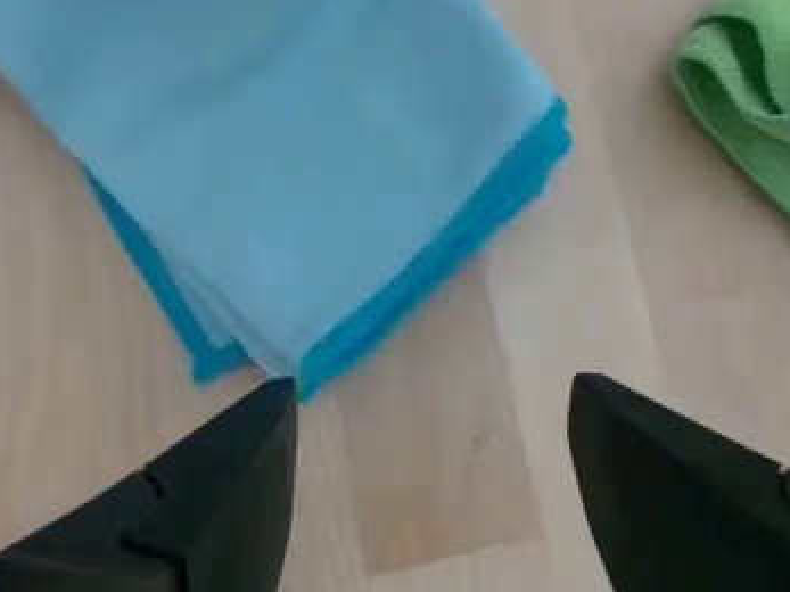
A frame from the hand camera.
my fingertips and the light blue towel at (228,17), less than 0.19 metres apart? Answer: Yes
